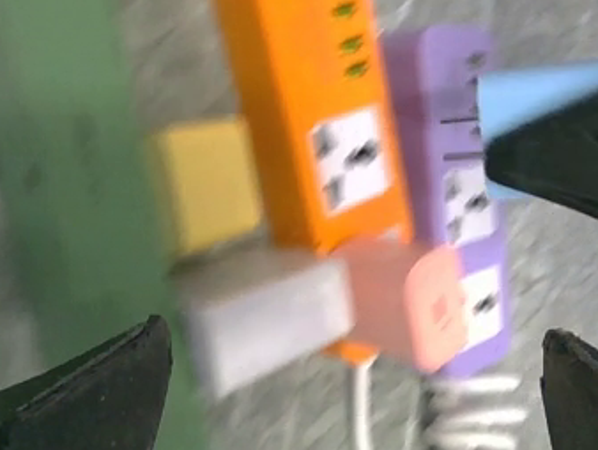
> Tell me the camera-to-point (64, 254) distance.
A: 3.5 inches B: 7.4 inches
B
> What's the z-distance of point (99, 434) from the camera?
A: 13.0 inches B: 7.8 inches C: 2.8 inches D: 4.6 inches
D
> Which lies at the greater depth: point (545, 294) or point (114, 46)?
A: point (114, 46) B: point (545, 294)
B
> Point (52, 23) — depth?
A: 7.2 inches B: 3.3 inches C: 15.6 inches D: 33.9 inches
A
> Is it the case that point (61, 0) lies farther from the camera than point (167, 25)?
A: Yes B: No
B
